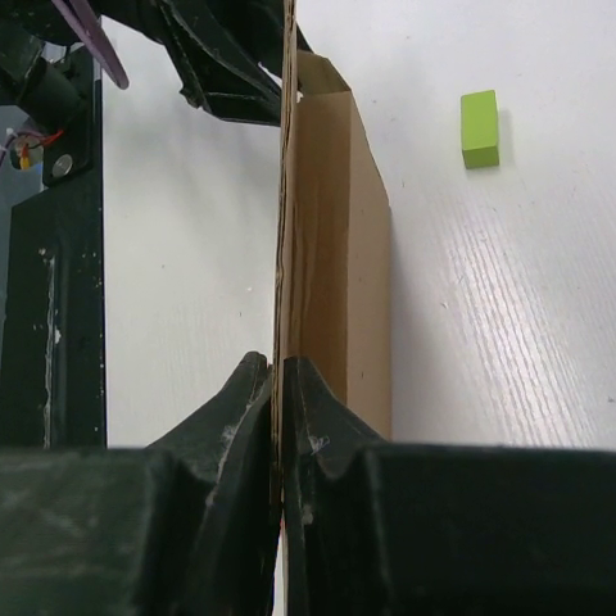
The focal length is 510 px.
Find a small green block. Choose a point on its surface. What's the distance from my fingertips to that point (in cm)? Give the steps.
Where the fingertips would meet: at (278, 367), depth: about 14.9 cm
Small green block: at (479, 108), depth: about 37.0 cm
Ahead = object depth - fingertip depth = 37.0 - 14.9 = 22.1 cm
Right of the fingertips: about 14.5 cm
Down from the fingertips: about -16.3 cm
Straight-line distance = sqrt(ahead^2 + right^2 + down^2) = sqrt(22.1^2 + 14.5^2 + (-16.3)^2) = 31.1 cm
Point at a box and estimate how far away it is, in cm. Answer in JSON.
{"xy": [334, 208], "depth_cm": 23.0}
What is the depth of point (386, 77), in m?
0.443
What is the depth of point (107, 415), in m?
0.448
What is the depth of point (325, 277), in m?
0.215
